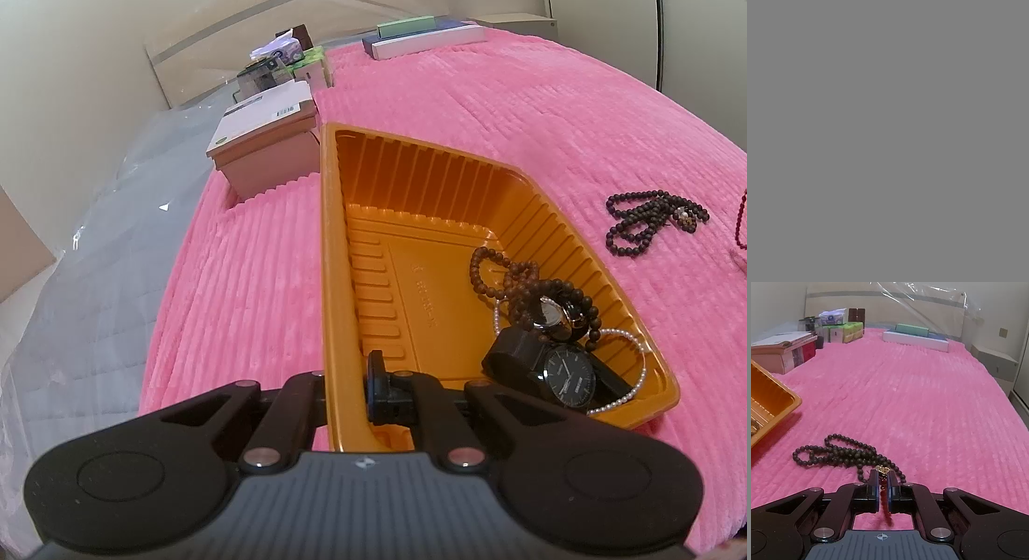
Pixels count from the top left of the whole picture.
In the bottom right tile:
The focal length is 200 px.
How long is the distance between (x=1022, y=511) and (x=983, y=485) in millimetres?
78

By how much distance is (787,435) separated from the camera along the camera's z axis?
0.32 metres

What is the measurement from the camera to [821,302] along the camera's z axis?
1.75 metres

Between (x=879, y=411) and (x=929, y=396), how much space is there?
15.5cm

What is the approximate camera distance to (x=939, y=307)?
1.60m

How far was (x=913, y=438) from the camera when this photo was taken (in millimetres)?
350

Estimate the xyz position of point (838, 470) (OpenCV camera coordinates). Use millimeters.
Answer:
(-72, 70, 269)

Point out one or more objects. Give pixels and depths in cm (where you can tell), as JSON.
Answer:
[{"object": "pink ribbed blanket", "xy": [936, 408], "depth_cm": 44.8}, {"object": "orange plastic tray", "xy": [781, 392], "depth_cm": 35.2}, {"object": "gold charm", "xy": [883, 470]}]

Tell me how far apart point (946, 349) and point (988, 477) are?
883mm

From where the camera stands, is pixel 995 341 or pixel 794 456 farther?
pixel 995 341

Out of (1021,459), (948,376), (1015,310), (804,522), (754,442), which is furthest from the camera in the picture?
(1015,310)

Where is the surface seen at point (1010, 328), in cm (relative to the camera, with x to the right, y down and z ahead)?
(125.3, -95.9, 162.7)

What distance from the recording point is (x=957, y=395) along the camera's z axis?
0.52 metres

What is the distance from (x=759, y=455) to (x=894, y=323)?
178.2cm

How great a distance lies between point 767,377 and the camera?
0.34 m

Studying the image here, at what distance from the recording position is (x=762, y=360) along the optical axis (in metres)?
0.55

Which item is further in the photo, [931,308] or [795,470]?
[931,308]

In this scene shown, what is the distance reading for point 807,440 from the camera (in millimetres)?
314
